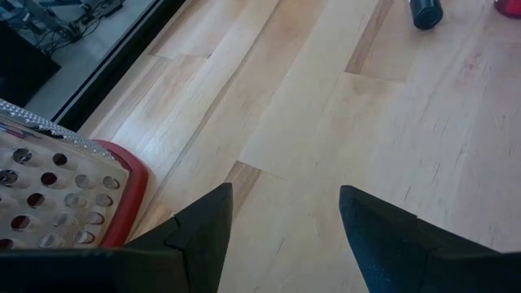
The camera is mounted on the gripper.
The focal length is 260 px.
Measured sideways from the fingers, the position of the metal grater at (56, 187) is 131 mm left.
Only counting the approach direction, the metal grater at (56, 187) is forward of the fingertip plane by 39 mm.
